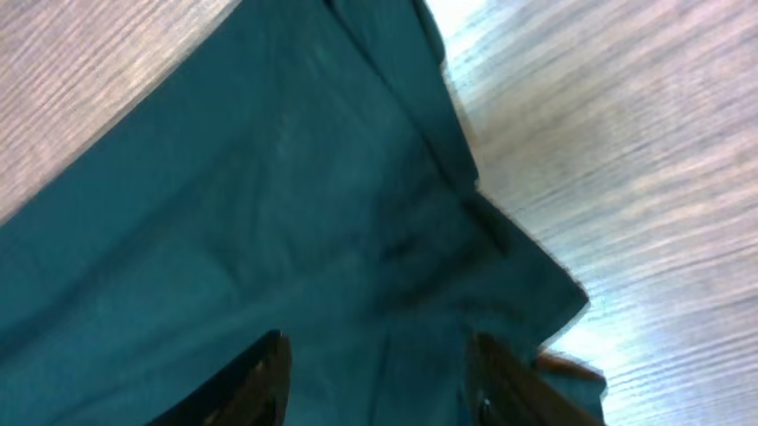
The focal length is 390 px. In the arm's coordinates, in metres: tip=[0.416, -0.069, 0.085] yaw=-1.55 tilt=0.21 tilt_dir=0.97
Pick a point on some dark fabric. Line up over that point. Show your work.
Dark fabric: at (269, 207)
Spot straight below the gripper: (408, 230)
Error right in the picture ≈ -0.068 m
Error up in the picture ≈ 0.006 m
Picture right, in the arm's axes = (cos(yaw), sin(yaw)) = (cos(-1.55), sin(-1.55)) = (0.021, -1.000)
Picture up, in the arm's axes = (-sin(yaw), cos(yaw)) = (1.000, 0.021)
Move = error right × picture right + error up × picture up = -0.068 × (0.021, -1.000) + 0.006 × (1.000, 0.021) = (0.005, 0.068) m
Target = tip + move = (0.416, -0.069) + (0.005, 0.068) = (0.421, -0.001) m
Distance to move = √(0.005² + 0.068²) = 0.068 m
Lined up before the move (within 0.02 m)? 0.068 ≥ 0.02, so no
